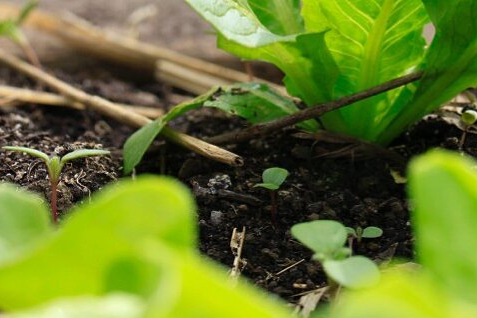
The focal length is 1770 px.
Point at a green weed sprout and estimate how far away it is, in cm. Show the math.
Pixel: (57, 168)
Endpoints: (48, 173), (103, 149)
Apparent size = sqrt((103 - 48)^2 + (173 - 149)^2) = 60 px
Actual size: about 1.4 cm
Depth = focal length * actual size / apparent size = 1770 * 1.4 / 60 = 41.3 cm
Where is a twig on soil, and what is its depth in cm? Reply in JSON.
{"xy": [114, 109], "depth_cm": 49.9}
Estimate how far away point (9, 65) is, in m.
0.55
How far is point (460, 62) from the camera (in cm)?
43.9
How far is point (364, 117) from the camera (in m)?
0.45
